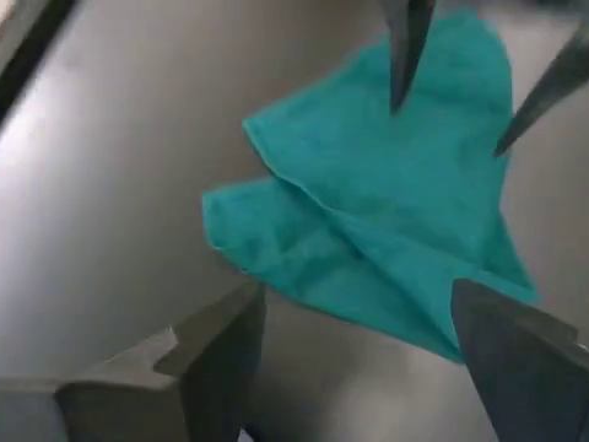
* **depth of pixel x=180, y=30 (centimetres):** 38.2
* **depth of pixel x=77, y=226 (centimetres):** 35.4
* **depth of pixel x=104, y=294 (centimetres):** 33.9
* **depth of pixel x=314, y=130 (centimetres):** 32.5
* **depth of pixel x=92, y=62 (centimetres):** 38.7
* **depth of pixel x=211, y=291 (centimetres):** 32.6
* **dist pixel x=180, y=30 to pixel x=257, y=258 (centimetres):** 23.2
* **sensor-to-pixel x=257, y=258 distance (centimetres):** 31.4
